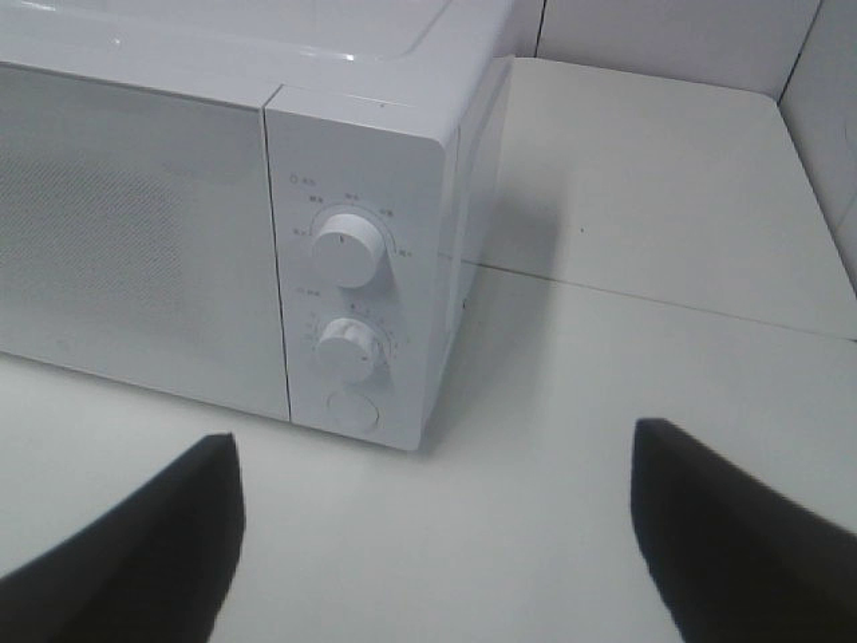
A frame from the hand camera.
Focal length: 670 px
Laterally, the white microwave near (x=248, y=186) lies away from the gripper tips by 91 mm to the left.
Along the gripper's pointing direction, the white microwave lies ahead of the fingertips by 256 mm.
